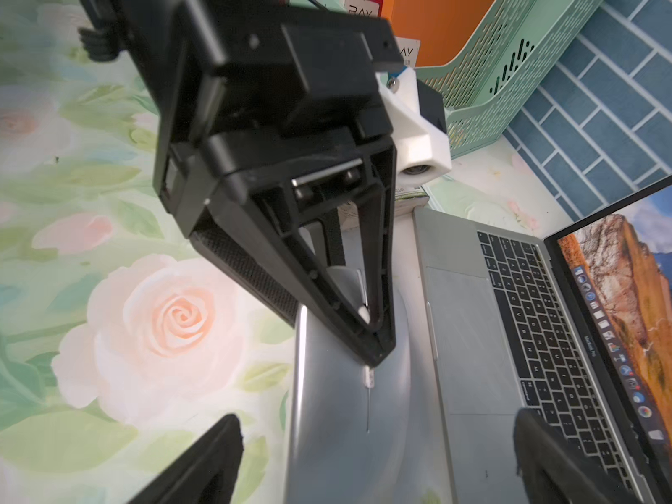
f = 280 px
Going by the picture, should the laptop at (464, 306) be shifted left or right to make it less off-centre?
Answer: left
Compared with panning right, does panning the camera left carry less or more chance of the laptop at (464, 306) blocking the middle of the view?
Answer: less
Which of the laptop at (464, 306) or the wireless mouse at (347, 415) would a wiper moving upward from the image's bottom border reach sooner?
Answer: the wireless mouse
